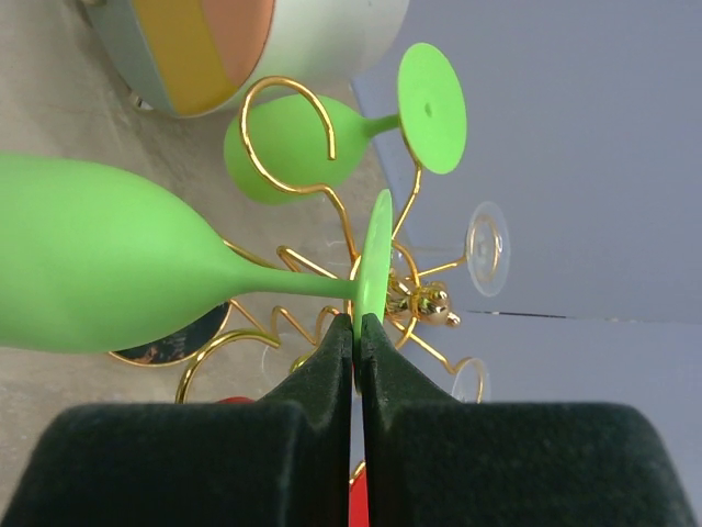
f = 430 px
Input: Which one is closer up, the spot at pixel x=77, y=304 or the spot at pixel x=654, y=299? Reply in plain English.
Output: The spot at pixel x=77, y=304 is nearer the lens.
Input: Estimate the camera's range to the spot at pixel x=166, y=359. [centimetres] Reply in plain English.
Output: 42.3 cm, roughly.
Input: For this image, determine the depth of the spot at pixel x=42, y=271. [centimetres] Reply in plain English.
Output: About 14.2 cm.
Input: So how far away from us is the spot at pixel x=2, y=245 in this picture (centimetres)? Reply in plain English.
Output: I'd say 14.0 cm.
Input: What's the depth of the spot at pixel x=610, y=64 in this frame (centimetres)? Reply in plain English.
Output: The spot at pixel x=610, y=64 sits about 48.8 cm away.
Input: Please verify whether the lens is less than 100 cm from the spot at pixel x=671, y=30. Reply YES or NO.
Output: YES
